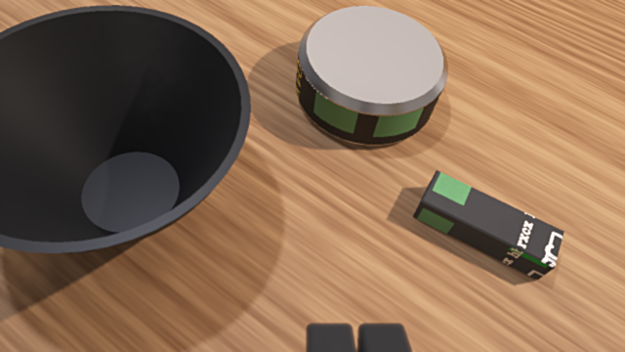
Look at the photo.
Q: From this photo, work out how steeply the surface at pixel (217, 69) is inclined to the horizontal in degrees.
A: 66
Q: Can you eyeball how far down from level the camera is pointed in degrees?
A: 57
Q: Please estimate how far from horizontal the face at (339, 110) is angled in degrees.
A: 89
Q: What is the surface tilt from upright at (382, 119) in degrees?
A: 1
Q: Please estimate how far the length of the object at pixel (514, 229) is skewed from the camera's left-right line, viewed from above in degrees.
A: 29
